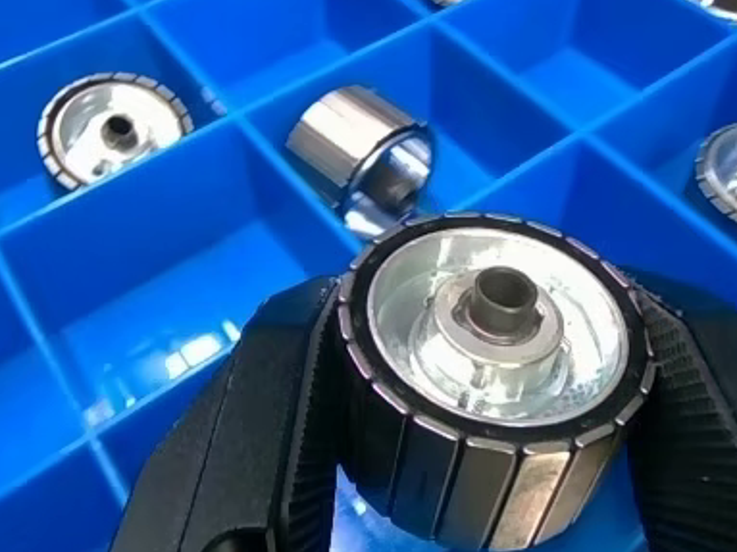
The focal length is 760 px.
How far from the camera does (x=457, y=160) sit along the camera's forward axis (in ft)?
0.66

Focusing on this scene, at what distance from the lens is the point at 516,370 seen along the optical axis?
0.259ft

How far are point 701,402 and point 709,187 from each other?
0.11 m

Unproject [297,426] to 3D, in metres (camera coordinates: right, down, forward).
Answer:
(-0.006, 0.013, 0.069)

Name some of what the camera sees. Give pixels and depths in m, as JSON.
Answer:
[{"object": "metal roller", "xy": [491, 326], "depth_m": 0.081}]

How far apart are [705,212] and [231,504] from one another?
13.9 cm

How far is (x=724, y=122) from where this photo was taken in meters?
0.19

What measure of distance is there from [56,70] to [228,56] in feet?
0.15

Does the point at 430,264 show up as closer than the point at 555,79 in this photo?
Yes

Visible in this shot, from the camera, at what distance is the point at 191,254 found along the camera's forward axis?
0.608 feet

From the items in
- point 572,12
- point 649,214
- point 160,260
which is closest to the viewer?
point 649,214

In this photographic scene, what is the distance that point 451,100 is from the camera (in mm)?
194

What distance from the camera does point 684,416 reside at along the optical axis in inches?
2.92

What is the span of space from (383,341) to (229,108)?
108mm

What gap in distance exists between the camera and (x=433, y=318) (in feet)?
0.27

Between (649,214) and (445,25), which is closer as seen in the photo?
(649,214)

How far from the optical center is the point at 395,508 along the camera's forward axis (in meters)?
0.09

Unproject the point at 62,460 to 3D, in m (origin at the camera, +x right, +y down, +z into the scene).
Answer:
(-0.047, 0.028, 0.122)
